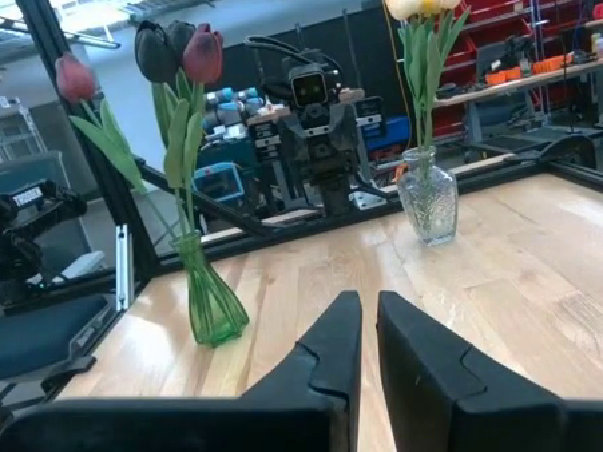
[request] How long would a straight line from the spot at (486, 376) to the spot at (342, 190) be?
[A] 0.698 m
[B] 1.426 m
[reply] A
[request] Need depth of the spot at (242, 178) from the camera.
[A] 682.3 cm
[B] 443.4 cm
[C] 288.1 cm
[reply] C
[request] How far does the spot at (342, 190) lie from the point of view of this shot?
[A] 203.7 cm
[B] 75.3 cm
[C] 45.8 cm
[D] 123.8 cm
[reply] B
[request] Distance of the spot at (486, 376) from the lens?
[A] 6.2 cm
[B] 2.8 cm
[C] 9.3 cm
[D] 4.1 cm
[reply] A
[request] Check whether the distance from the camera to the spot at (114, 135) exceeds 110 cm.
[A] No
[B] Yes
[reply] A
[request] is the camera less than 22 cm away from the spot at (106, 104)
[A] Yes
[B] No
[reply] B
